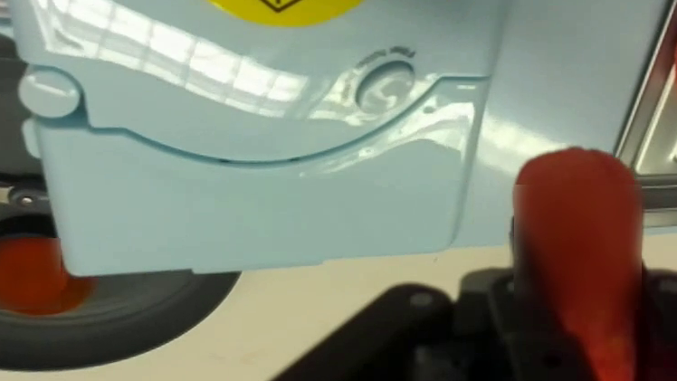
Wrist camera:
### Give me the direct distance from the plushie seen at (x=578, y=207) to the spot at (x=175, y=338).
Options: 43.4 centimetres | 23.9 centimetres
43.4 centimetres

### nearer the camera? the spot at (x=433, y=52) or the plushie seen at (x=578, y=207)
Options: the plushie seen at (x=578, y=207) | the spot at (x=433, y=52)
the plushie seen at (x=578, y=207)

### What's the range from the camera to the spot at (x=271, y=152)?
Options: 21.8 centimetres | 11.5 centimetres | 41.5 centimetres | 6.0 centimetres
21.8 centimetres

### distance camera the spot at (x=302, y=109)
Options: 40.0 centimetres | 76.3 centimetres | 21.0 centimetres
21.0 centimetres

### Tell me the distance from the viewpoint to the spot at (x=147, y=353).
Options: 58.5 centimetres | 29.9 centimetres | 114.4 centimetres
58.5 centimetres

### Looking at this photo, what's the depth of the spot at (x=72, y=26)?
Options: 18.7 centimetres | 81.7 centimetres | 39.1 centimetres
18.7 centimetres

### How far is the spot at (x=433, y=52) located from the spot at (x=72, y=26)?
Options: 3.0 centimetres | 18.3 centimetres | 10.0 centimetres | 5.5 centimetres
10.0 centimetres

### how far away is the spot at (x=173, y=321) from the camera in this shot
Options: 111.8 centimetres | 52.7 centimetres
52.7 centimetres

